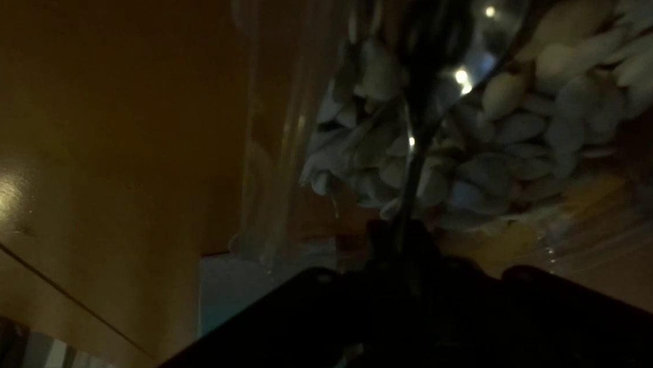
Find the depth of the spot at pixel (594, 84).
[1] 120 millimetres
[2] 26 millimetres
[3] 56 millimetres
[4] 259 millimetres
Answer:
[1] 120 millimetres
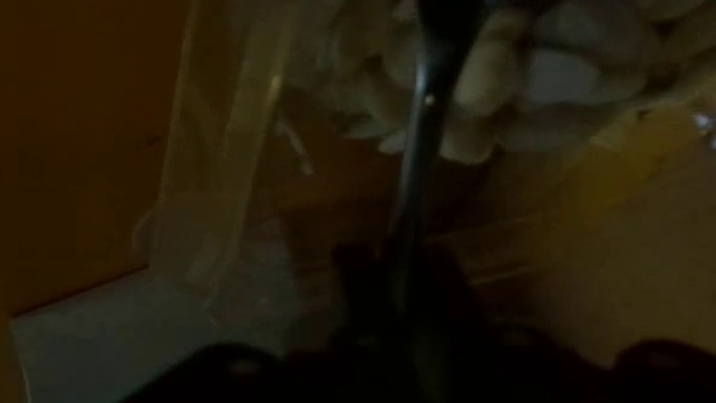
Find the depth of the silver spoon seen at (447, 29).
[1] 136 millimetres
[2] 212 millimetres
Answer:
[1] 136 millimetres
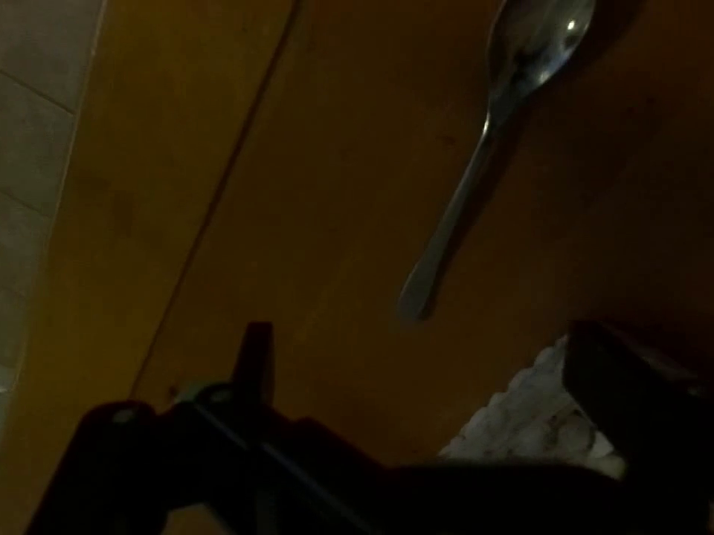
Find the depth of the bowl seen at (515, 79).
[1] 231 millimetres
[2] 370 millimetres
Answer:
[1] 231 millimetres
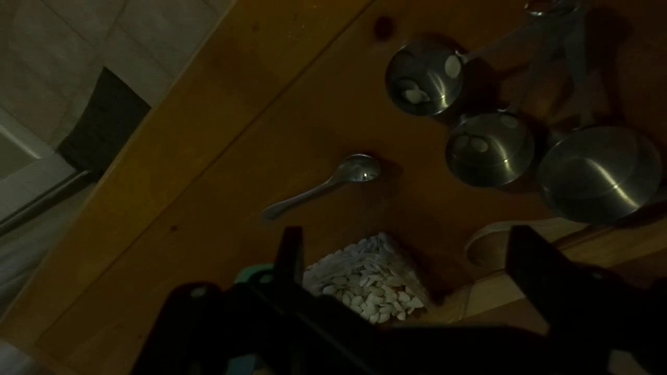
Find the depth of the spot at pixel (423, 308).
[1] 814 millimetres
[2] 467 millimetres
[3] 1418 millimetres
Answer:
[2] 467 millimetres
